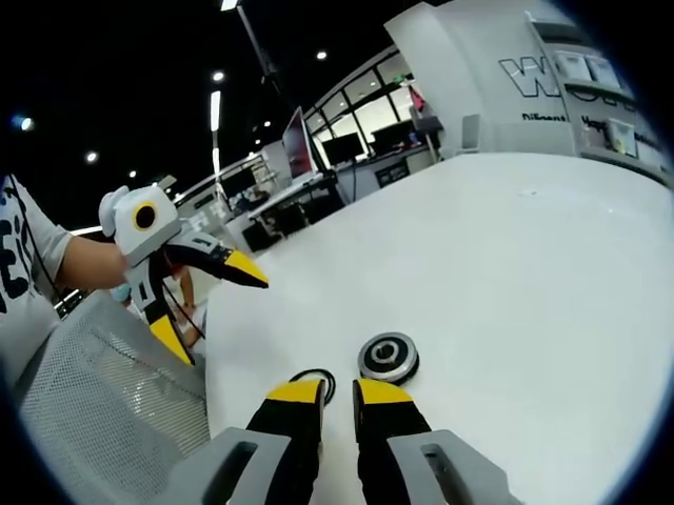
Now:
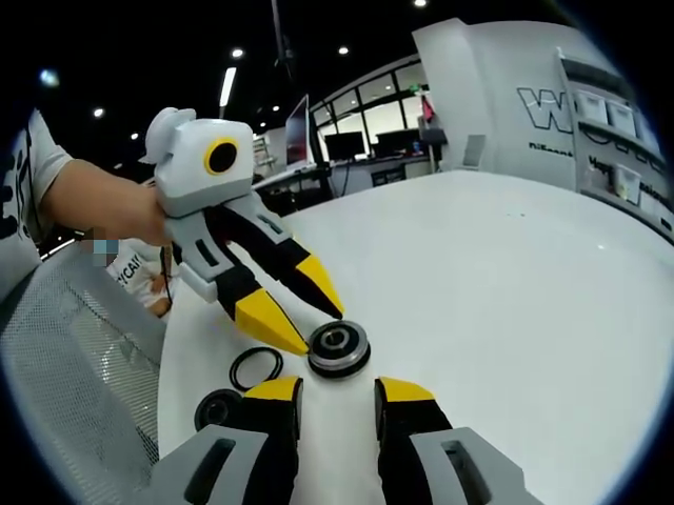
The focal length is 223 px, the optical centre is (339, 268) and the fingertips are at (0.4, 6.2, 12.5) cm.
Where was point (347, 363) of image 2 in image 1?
[399, 375]
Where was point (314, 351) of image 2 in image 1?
[366, 366]
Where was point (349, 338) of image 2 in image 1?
[398, 350]
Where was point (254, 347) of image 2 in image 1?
[304, 369]
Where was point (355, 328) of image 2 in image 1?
[403, 339]
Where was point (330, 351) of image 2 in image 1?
[381, 365]
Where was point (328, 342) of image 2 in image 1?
[378, 356]
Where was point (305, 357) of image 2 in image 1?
[358, 372]
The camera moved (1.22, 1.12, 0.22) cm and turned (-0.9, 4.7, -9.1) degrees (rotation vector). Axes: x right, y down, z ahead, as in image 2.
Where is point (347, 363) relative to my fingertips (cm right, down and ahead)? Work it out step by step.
Match in image 1: (399, 375)
Lens distortion: too large to triangulate
Depth by eye ≈ 12.5 cm
Right of the camera ≈ 0.5 cm
Down from the camera ≈ 5.7 cm
Offset = (right, down, depth) - fingertips = (0.5, 5.7, 12.5) - (0.4, 6.2, 12.5) = (0.1, -0.5, 0.0) cm
Between the fingers? yes
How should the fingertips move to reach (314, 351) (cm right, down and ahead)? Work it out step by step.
Match in image 1: (366, 366)
Lens distortion: too large to triangulate
Depth by eye ≈ 13.5 cm
Right of the camera ≈ -1.6 cm
Down from the camera ≈ 5.3 cm
Offset = (right, down, depth) - fingertips = (-1.6, 5.3, 13.5) - (0.4, 6.2, 12.5) = (-2.0, -0.9, 1.0) cm
Between the fingers? maybe
